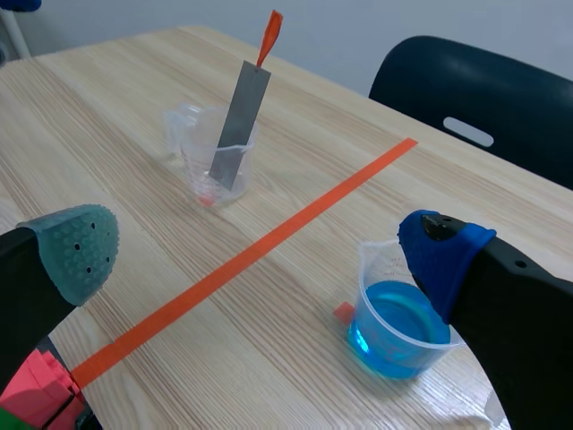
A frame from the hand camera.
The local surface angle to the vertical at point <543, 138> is 12 degrees.
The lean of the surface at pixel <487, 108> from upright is 11 degrees.
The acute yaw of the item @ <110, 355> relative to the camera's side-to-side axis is 46 degrees.
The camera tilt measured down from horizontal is 45 degrees.
